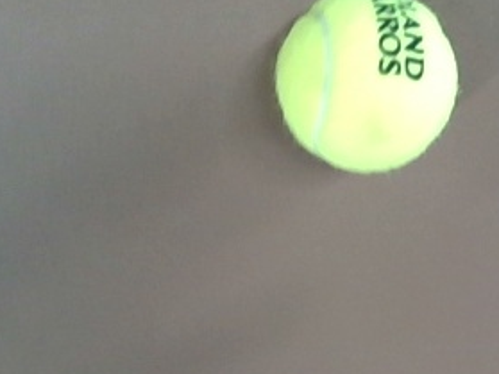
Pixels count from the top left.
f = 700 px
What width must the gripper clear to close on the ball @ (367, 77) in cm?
I'd put it at 7.2 cm.
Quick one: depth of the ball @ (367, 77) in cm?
That's 25.0 cm.
